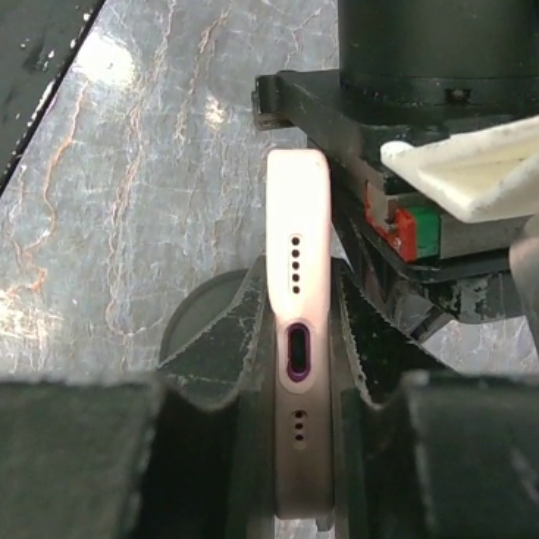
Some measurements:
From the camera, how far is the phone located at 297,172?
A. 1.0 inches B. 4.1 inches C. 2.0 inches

B

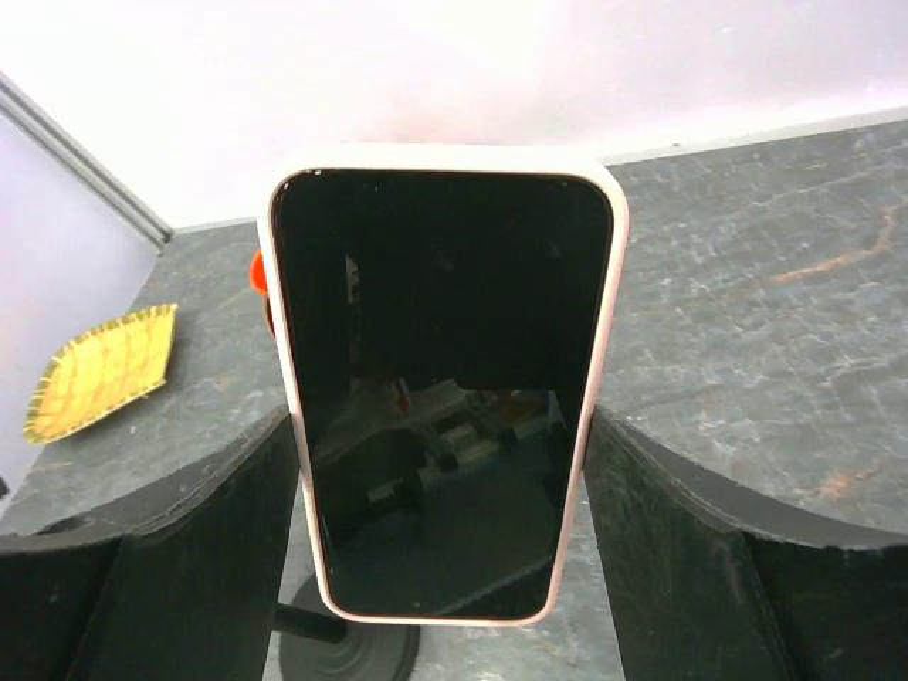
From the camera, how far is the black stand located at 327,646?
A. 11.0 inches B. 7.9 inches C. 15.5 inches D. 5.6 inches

C

